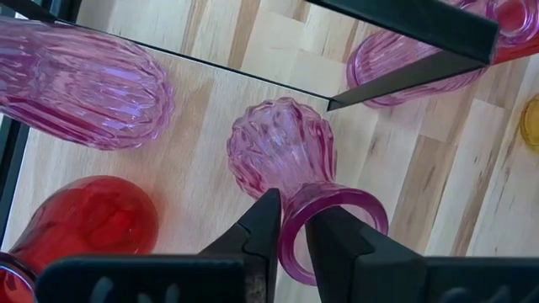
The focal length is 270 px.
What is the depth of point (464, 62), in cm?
7.7
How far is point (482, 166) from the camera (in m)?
0.268
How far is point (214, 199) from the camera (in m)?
0.199
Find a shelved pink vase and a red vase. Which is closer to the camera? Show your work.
Shelved pink vase: at (87, 89), depth ≈ 12.1 cm
Red vase: at (96, 218), depth ≈ 14.1 cm
Compare the depths: 12.1 < 14.1
Closer to the camera: shelved pink vase
